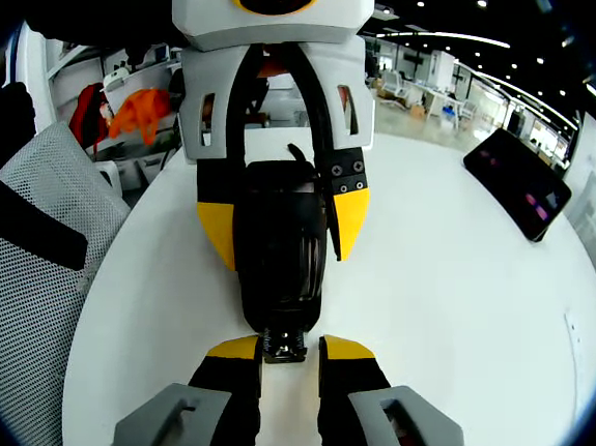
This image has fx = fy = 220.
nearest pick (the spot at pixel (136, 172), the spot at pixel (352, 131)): the spot at pixel (352, 131)
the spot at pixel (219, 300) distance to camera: 15 cm
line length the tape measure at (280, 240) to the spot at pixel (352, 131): 7 cm
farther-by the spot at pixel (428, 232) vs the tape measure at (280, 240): 11 cm
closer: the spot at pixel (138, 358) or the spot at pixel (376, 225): the spot at pixel (138, 358)
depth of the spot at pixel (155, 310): 14 cm
